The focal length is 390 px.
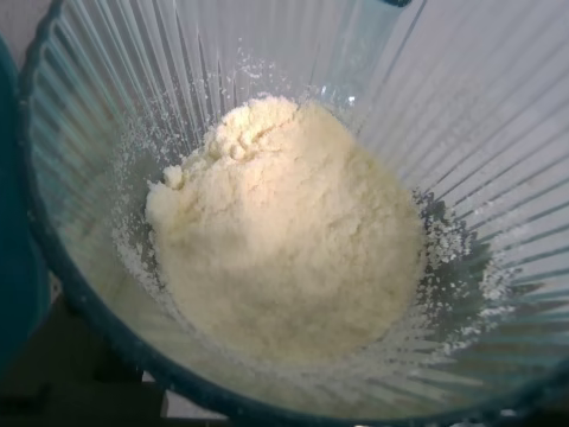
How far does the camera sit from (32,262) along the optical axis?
6.40 inches

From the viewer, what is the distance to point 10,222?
0.170 meters

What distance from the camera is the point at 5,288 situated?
6.57 inches

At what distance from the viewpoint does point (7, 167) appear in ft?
0.557

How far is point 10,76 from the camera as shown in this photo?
0.161m

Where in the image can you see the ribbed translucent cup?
[517, 131]

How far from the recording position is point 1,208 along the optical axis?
0.565ft
